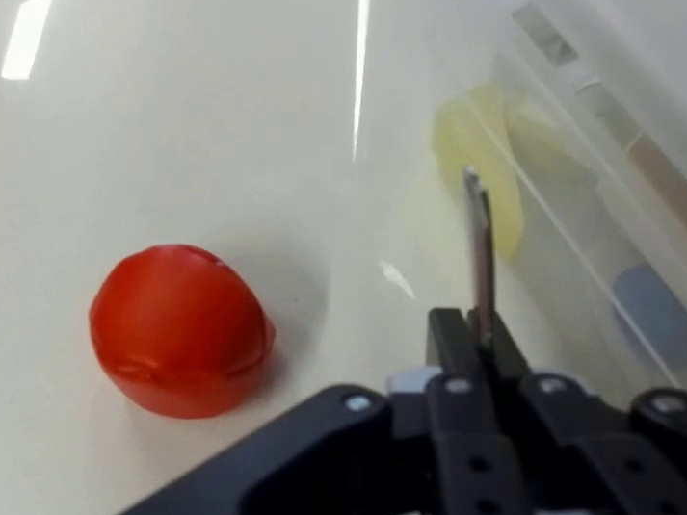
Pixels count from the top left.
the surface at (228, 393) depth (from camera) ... 22.5cm
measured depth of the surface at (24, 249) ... 27.1cm
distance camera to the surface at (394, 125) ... 30.5cm
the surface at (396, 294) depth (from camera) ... 27.0cm
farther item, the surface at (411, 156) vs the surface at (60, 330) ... The surface at (411, 156)
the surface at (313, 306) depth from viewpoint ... 26.7cm
